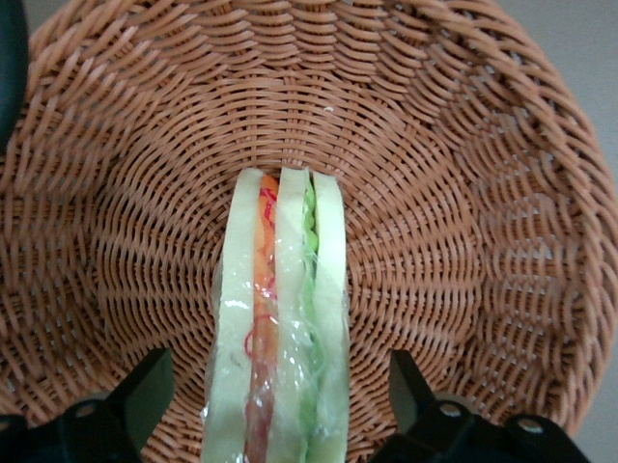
The Euclidean distance from the basket at pixel (x=463, y=193) to the surface at (x=547, y=404) measures 0.105 m.
Of the pair the basket at pixel (x=463, y=193) and the surface at (x=322, y=358), the one farther out is the basket at pixel (x=463, y=193).
The distance from the camera to the surface at (x=352, y=142) is 0.189 m.
The distance from the camera to the surface at (x=150, y=192) comes out to 0.199 m.
The estimated distance from the surface at (x=352, y=142) to the surface at (x=150, y=192) is 0.110 m.
The distance of the surface at (x=367, y=84) from the surface at (x=322, y=358) is about 0.132 m.
